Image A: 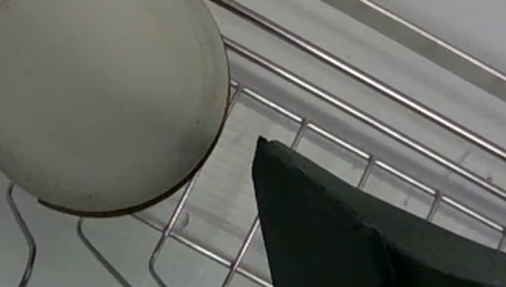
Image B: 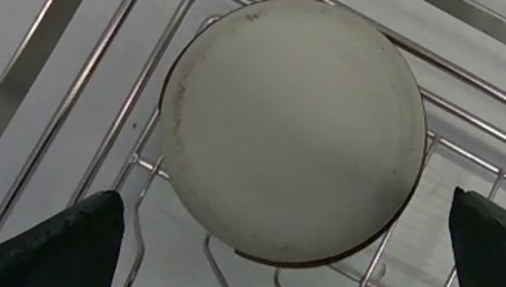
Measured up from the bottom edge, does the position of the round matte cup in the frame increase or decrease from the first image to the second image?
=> decrease
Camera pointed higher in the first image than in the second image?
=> no
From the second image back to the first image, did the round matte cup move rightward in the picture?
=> no
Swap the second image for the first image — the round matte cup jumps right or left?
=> left
